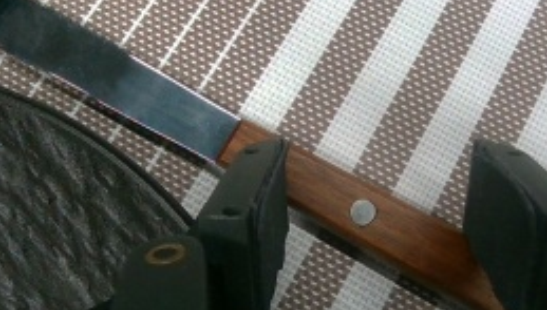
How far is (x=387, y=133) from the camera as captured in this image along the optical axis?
0.120m

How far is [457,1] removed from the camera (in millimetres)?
126

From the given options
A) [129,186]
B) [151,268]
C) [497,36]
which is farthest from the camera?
[497,36]

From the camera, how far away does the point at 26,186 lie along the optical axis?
10.7 centimetres

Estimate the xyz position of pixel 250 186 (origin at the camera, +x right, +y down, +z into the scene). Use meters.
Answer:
(-0.004, 0.005, 0.080)

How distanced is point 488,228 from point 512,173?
0.040ft

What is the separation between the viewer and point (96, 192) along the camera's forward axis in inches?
4.05

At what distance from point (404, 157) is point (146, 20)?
0.079m

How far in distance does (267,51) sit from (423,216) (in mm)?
60

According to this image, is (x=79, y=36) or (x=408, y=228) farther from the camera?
(x=79, y=36)

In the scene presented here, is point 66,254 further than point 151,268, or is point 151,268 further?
point 66,254

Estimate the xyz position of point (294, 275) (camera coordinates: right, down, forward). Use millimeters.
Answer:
(6, 30, 114)

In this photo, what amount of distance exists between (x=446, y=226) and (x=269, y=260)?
47mm

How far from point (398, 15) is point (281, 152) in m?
0.060

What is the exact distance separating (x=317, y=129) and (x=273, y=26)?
3.2 cm

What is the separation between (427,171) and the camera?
0.117m

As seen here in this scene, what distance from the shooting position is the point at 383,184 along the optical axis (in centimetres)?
11.8

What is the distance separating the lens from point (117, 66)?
12.7 cm

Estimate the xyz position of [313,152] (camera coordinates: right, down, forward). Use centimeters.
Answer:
(1.1, -0.1, 12.0)

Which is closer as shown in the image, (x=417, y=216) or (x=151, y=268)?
(x=151, y=268)

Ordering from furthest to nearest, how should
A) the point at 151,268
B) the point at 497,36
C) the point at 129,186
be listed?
the point at 497,36 → the point at 129,186 → the point at 151,268

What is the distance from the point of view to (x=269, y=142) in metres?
0.097

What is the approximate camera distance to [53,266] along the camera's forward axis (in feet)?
0.347
